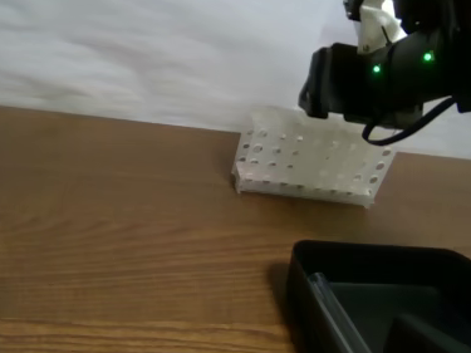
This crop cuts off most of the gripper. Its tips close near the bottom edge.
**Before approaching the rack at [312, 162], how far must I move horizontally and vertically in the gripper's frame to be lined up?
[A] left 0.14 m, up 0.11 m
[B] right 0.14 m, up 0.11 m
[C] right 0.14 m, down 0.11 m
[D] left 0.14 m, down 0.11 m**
C

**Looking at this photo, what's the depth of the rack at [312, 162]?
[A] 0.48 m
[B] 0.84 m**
A

